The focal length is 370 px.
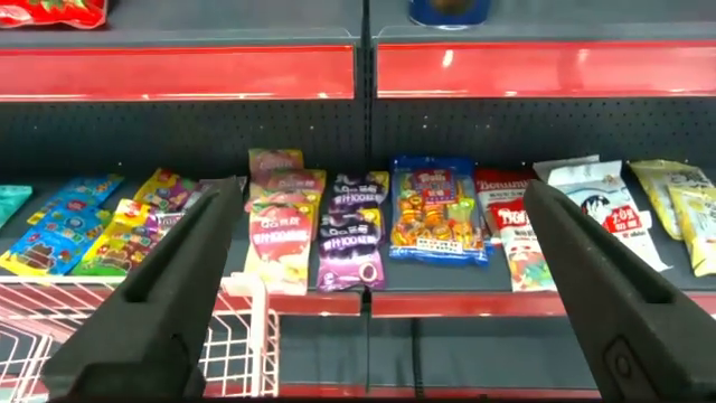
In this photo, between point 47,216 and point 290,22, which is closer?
point 290,22

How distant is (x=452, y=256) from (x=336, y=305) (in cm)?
20.4

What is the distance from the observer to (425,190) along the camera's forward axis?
0.670m

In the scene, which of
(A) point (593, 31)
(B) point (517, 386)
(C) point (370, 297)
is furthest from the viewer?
(B) point (517, 386)

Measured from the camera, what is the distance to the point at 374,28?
28.0cm

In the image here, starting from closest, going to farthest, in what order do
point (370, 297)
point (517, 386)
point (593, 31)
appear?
point (593, 31) < point (370, 297) < point (517, 386)

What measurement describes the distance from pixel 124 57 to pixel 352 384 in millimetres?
792

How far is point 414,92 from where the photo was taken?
285 mm

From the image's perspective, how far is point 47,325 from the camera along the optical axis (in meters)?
0.489

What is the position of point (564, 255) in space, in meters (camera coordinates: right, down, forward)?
(0.058, 0.013, 0.102)

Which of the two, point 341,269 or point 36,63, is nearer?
point 36,63

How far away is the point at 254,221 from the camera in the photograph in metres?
0.636

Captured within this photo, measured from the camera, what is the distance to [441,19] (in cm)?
27.4

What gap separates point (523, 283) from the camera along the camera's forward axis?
58.2 cm

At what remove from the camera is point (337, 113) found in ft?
2.179

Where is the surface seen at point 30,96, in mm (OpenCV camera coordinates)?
(-273, -94, 302)

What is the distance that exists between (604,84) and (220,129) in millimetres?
615

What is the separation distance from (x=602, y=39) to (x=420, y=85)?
5.24 inches

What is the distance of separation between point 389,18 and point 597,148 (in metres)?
0.643

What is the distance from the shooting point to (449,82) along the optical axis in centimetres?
28.0

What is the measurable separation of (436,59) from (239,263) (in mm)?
482

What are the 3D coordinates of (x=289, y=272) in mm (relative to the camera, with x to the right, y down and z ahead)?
(-112, 104, 595)
